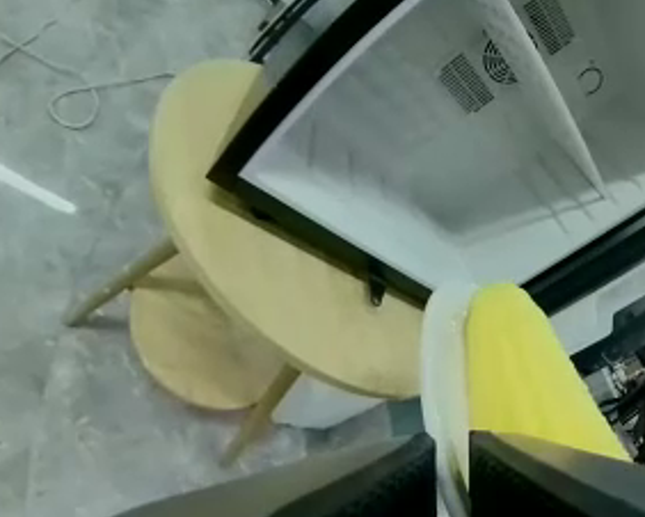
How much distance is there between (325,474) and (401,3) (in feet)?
0.867

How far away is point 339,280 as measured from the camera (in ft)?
1.342

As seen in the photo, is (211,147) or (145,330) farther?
(145,330)

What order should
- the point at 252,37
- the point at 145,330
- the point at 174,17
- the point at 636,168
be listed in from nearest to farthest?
the point at 636,168, the point at 145,330, the point at 174,17, the point at 252,37

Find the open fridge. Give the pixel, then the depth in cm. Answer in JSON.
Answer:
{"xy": [511, 99], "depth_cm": 43.5}

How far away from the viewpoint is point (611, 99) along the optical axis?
0.396 meters

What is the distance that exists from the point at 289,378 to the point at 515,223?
1.617 feet

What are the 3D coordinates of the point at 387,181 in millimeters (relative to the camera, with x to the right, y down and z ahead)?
(95, -118, 518)

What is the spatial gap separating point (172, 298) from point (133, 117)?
0.948 m

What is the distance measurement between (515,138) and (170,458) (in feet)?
3.347

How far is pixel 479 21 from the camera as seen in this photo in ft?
1.188

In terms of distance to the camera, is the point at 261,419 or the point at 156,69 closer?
the point at 261,419

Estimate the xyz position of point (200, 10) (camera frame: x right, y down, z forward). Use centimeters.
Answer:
(-91.4, -161.9, 213.8)

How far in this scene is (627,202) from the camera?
0.332 m

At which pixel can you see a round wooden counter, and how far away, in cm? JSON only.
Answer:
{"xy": [241, 245], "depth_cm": 34.4}

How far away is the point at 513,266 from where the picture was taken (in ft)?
1.480

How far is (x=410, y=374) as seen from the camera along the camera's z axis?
1.280ft

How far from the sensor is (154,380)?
896 millimetres

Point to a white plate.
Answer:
(438,364)

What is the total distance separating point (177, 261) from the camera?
801mm

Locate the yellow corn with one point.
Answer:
(527, 374)
